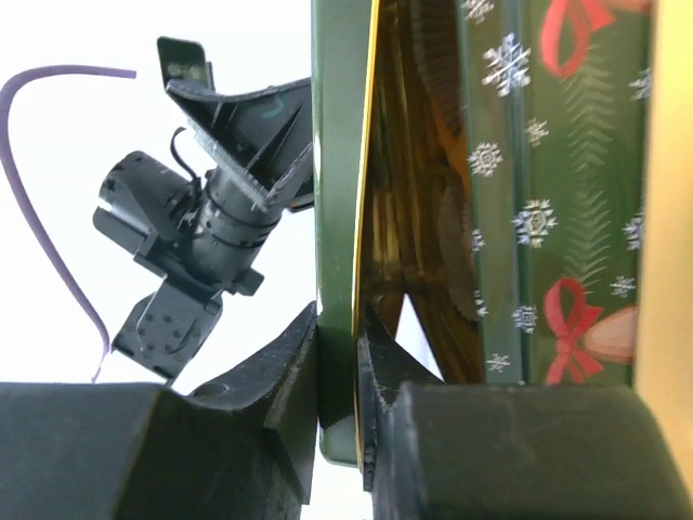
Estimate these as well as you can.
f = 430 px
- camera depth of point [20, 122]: 518 mm
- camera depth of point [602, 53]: 86 mm
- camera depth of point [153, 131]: 530 mm
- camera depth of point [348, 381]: 118 mm
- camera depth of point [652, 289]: 95 mm
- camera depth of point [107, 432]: 31 mm
